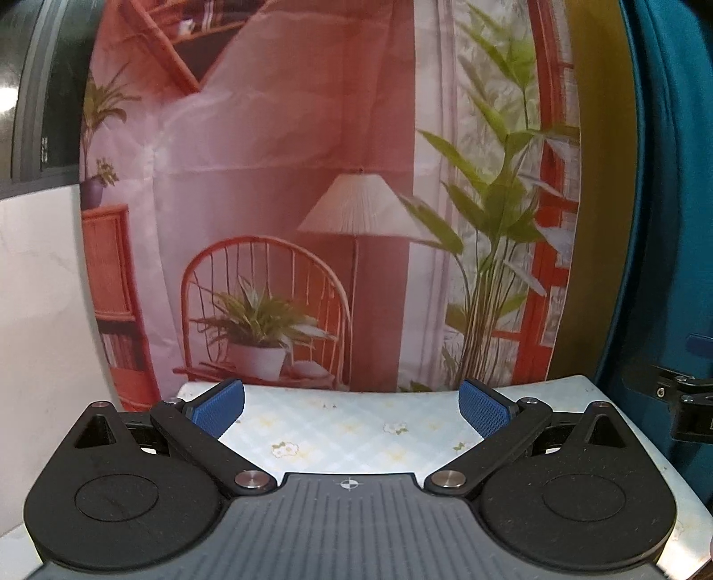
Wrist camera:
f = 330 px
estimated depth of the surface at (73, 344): 757 millimetres
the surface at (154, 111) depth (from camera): 538 millimetres
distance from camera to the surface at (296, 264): 642 millimetres
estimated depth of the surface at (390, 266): 632 millimetres
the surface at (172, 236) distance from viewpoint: 634 millimetres
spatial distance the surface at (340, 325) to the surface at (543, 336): 453 millimetres
